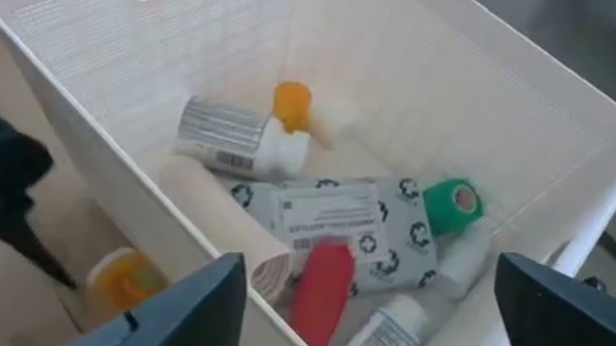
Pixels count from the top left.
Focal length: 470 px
Determine whether the grey patterned packet is within 20 inches of the end-effector fingertips. True or false?
true

my fingertips and the green roll, less than 7.8 inches apart? True or false?
false

How far forward along the approach axis does the red tube sit relative to the gripper's fingertips in inches? Round it. Say it as you would aloud.
nine inches

What's the sideways correction so the jaws line up with the white pill bottle in inches? Round it. Say it as you would aloud.
left four inches

